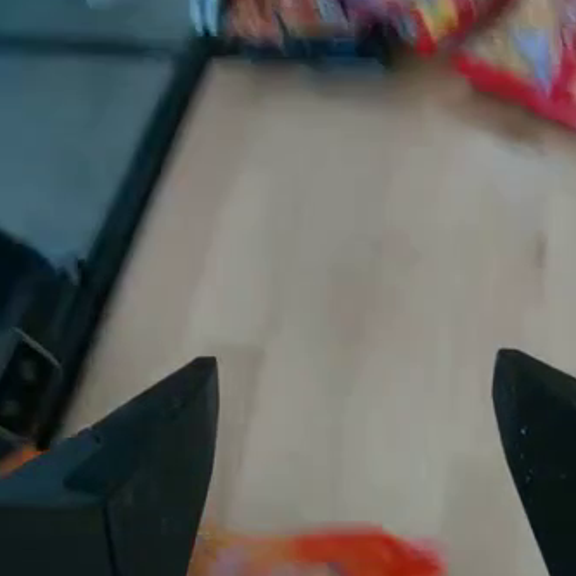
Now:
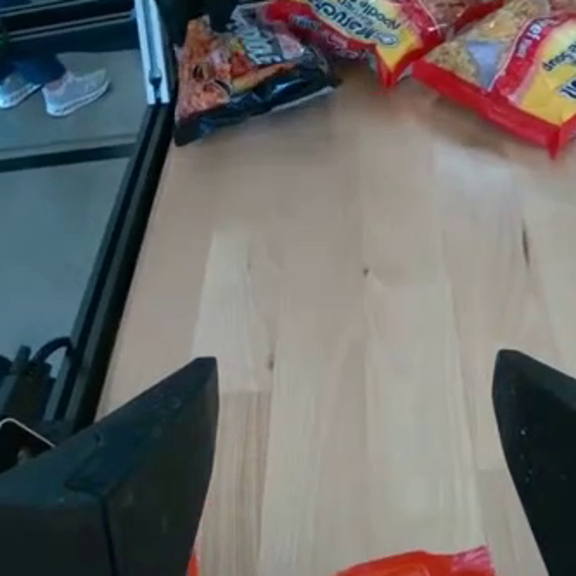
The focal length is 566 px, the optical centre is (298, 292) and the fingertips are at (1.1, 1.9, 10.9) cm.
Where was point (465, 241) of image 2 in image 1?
[481, 232]
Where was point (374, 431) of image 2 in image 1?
[358, 405]
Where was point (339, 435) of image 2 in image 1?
[325, 403]
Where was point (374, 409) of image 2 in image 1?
[362, 384]
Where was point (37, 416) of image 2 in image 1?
[45, 324]
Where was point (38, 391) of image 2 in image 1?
[48, 301]
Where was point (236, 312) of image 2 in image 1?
[244, 265]
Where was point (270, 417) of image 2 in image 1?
[262, 375]
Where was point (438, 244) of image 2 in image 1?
[454, 231]
